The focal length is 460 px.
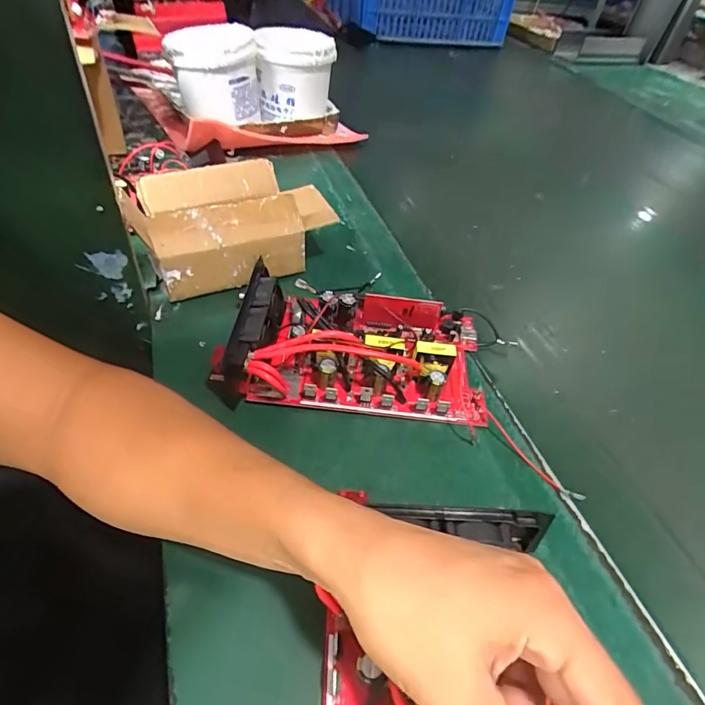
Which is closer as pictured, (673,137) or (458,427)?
(458,427)

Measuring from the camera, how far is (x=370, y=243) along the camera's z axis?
1.823 feet

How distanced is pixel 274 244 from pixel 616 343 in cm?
143.7

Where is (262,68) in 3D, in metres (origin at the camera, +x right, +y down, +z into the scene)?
(-0.126, -0.398, 0.642)

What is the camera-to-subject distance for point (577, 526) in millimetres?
329

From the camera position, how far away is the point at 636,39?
4.428ft

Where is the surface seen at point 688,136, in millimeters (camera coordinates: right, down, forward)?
(752, -484, 1025)

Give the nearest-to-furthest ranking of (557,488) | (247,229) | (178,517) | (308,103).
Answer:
(178,517)
(557,488)
(247,229)
(308,103)

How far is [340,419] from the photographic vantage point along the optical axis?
37.5 cm

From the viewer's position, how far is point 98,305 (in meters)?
0.38

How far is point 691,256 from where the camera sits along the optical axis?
1.16 meters

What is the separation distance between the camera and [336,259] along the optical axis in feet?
1.75

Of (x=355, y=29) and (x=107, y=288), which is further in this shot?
(x=355, y=29)

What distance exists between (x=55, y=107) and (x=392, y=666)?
0.33m

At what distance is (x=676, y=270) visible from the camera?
121.9 centimetres

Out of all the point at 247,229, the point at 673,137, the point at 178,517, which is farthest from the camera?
the point at 673,137

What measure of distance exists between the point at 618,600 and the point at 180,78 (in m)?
0.74

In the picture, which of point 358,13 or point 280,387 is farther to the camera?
point 358,13

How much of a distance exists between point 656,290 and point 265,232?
4.207 ft

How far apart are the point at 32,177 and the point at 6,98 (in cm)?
4.7

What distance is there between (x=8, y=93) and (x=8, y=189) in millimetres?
66

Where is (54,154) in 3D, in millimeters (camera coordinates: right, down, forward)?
(-184, -122, 282)

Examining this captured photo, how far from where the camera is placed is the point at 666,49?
1.45m
